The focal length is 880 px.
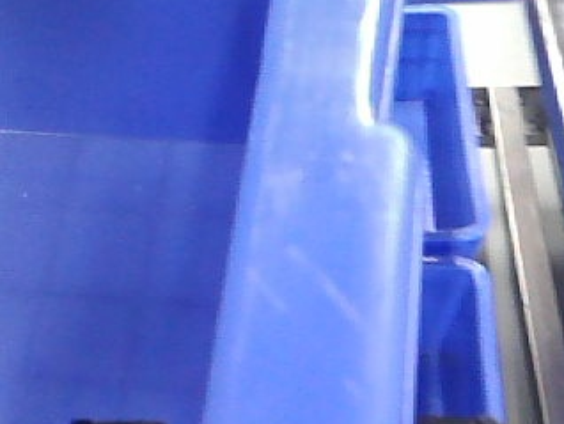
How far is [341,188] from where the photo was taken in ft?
0.380

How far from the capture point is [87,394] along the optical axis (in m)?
0.275

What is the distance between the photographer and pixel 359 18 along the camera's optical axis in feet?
0.439

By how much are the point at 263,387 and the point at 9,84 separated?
0.226 m

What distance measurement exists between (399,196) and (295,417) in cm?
3.3

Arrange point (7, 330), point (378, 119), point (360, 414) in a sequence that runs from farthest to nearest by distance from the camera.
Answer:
point (7, 330) > point (378, 119) > point (360, 414)

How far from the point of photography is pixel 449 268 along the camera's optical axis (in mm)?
705

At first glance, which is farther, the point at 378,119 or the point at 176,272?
the point at 176,272

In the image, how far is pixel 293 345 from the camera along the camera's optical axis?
10.5 centimetres

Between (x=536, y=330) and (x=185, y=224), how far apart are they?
82.8 centimetres

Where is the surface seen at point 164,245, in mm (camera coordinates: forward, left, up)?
(301, 41, -12)

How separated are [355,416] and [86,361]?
198mm

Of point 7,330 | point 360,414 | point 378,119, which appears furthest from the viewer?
point 7,330

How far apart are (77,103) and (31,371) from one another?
9.3 centimetres

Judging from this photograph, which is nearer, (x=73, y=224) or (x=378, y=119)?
(x=378, y=119)

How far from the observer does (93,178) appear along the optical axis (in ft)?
1.029

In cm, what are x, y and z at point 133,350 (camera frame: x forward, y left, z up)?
(28.3, 4.8, -4.5)

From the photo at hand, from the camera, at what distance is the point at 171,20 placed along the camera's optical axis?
0.262 metres

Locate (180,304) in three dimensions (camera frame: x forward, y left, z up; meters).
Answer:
(0.291, 0.034, -0.031)

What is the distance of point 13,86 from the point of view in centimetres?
29.9

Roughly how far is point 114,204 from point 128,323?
0.046 meters

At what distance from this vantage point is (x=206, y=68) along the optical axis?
283 millimetres
